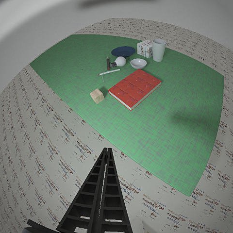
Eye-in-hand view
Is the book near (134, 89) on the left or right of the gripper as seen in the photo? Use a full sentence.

Aligning the TCP with the book near (134, 89) requires a shift to the right.

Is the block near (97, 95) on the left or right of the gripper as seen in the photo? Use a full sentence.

Aligning the TCP with the block near (97, 95) requires a shift to the left.

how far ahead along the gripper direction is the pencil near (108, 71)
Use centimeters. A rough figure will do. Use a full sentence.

Counting only the direction the gripper points, the pencil near (108, 71) is ahead of the jaw tips by 42 cm.

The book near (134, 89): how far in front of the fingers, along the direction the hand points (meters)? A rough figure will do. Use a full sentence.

The forward distance from the fingertips along the gripper's axis to the book near (134, 89) is 0.29 m.

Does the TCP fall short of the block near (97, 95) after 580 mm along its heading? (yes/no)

No.

